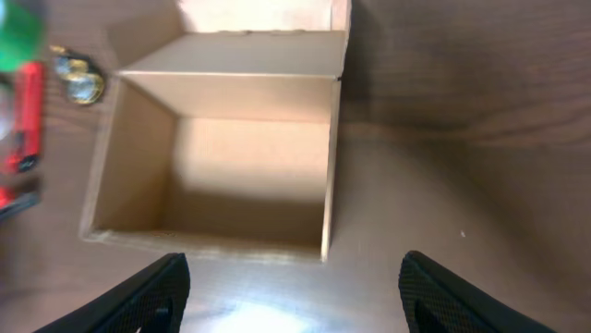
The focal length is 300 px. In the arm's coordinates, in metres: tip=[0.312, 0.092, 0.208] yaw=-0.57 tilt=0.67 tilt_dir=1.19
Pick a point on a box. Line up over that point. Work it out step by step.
Box: pixel (210, 188)
Going straight down, the gripper lands at: (318, 253)
Error right in the picture ≈ -0.127 m
Error up in the picture ≈ 0.062 m
Picture right, in the arm's axes = (cos(yaw), sin(yaw)) = (cos(-0.57), sin(-0.57)) = (0.842, -0.540)
Picture up, in the arm's axes = (-sin(yaw), cos(yaw)) = (0.540, 0.842)
Move = error right × picture right + error up × picture up = -0.127 × (0.842, -0.540) + 0.062 × (0.540, 0.842) = (-0.073, 0.121) m
Target = tip + move = (0.312, 0.092) + (-0.073, 0.121) = (0.239, 0.213) m
Distance to move = √((-0.073)² + 0.121²) = 0.141 m
Already lined up (within 0.02 m)? 0.141 ≥ 0.02, so no
